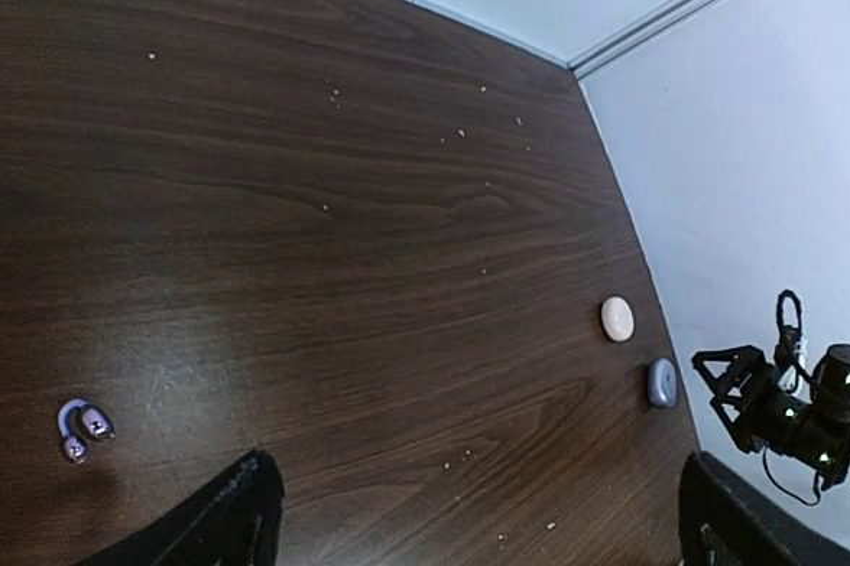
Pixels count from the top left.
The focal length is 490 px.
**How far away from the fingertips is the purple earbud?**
180 mm

